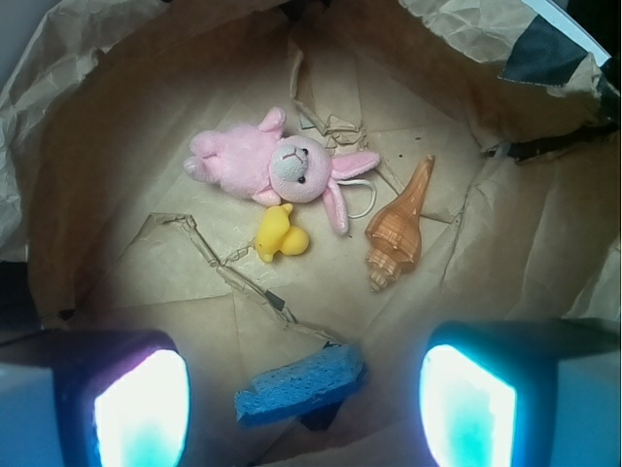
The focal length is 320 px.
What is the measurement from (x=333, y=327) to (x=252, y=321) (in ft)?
0.165

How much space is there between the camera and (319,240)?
198 millimetres

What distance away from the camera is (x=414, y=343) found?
0.624 ft

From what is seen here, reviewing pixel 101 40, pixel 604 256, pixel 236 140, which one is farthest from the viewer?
pixel 236 140

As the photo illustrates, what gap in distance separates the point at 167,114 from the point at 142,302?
11.9 cm

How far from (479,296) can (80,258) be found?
0.768 feet

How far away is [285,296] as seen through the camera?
0.651 feet

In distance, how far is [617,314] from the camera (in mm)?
85

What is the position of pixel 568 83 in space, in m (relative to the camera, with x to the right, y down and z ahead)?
(0.084, -0.048, 0.089)

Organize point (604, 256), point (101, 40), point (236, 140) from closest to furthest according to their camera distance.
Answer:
1. point (604, 256)
2. point (101, 40)
3. point (236, 140)

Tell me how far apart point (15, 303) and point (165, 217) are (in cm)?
9.6

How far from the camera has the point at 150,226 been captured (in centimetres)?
20.2

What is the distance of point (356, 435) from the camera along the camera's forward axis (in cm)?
19.4

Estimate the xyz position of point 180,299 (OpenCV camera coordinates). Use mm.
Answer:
(-73, 38, 201)

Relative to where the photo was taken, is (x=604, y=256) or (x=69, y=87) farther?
(x=69, y=87)

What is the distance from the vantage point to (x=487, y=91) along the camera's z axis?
0.167 metres

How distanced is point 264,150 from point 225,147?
0.021 metres

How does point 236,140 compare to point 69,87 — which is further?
point 236,140

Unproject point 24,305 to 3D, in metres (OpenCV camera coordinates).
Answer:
(-0.112, 0.028, 0.123)

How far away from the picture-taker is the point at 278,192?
180mm

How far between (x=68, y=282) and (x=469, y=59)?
0.230 metres

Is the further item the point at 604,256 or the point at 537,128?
the point at 537,128

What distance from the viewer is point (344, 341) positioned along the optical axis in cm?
19.5
